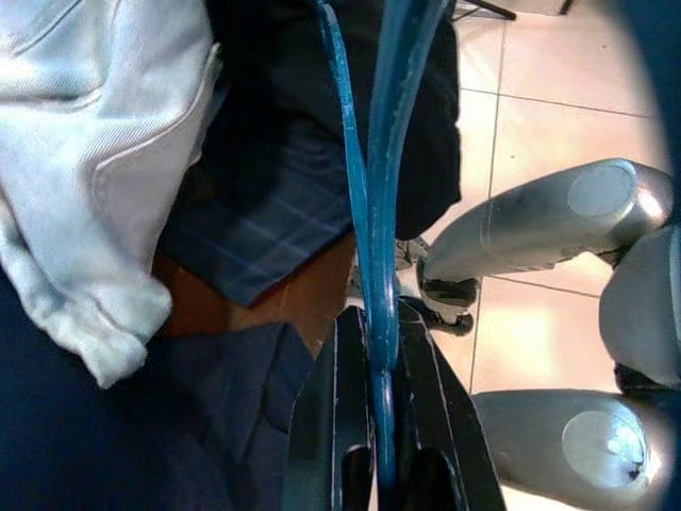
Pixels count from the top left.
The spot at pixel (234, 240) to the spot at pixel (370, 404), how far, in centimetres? 22.6 centimetres
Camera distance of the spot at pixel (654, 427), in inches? 12.9 inches
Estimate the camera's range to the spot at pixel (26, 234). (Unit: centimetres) 20.6 centimetres
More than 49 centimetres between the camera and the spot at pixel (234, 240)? No
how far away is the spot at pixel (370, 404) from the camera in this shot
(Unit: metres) 0.074 metres
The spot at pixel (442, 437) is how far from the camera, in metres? 0.066 metres
